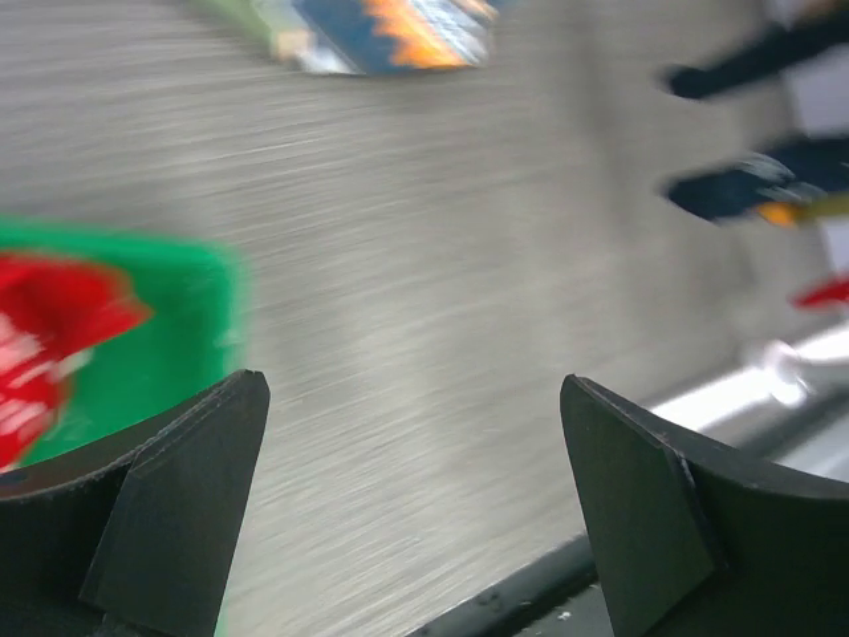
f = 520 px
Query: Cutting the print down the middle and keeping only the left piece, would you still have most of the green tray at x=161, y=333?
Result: yes
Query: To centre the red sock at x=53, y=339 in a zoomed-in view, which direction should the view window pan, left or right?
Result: left
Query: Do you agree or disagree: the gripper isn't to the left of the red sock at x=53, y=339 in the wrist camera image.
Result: agree
